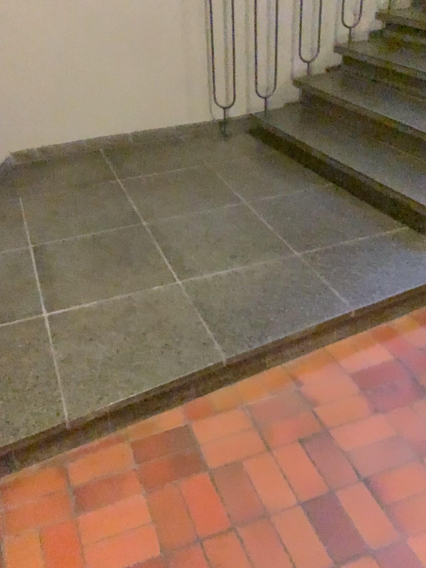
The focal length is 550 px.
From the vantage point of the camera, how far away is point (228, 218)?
2.76m

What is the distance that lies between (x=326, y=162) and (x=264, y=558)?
208 centimetres

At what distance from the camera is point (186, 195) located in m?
3.01

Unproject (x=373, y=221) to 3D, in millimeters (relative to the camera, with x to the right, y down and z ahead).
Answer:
(774, -302, 2673)

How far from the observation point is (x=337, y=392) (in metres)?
1.95

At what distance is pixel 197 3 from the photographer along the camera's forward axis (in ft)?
11.2

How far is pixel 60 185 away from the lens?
3.21 m

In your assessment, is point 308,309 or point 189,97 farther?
point 189,97

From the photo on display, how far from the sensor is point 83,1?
3191 millimetres

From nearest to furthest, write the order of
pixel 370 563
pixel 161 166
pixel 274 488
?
1. pixel 370 563
2. pixel 274 488
3. pixel 161 166

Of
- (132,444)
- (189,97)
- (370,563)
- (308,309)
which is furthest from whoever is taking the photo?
(189,97)

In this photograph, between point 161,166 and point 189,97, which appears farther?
point 189,97

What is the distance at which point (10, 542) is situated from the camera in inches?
60.2

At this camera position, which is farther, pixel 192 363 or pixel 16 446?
pixel 192 363

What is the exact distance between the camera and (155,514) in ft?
5.19

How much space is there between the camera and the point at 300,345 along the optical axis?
6.78 feet

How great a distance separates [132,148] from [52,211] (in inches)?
36.0

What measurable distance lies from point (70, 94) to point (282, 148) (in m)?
1.36

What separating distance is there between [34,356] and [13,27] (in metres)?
2.14

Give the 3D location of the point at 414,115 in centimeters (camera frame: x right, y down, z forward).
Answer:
(107, -89, 293)

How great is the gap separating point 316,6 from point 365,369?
272 cm

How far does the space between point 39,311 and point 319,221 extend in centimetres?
137

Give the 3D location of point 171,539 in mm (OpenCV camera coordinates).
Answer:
(-114, 702, 1513)
